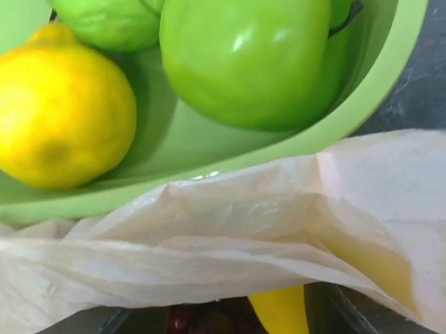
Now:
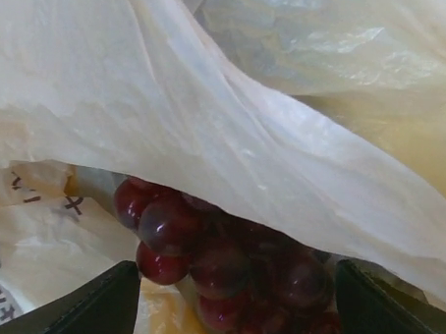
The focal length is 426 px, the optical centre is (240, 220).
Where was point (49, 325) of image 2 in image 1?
on the gripper
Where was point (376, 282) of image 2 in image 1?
on the gripper
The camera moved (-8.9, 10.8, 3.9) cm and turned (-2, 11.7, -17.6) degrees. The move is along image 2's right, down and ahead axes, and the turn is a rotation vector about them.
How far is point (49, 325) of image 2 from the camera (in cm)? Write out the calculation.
Same point in image 1: it moves with the camera, so can't triangulate
Depth ≈ 8.8 cm
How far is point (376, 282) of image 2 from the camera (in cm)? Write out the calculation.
Same point in image 1: it moves with the camera, so can't triangulate
Depth ≈ 11.7 cm
